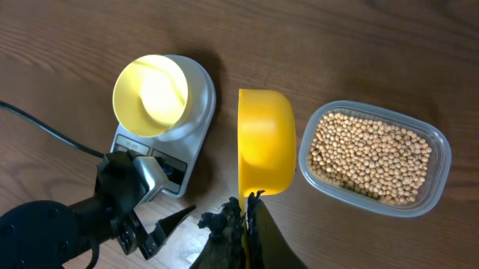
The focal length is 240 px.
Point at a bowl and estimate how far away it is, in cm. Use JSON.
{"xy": [364, 111], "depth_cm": 30.1}
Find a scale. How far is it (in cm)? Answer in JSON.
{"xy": [175, 146], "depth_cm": 39.3}
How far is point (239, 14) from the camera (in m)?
0.42
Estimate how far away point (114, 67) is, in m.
0.46
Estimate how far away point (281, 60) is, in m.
0.39
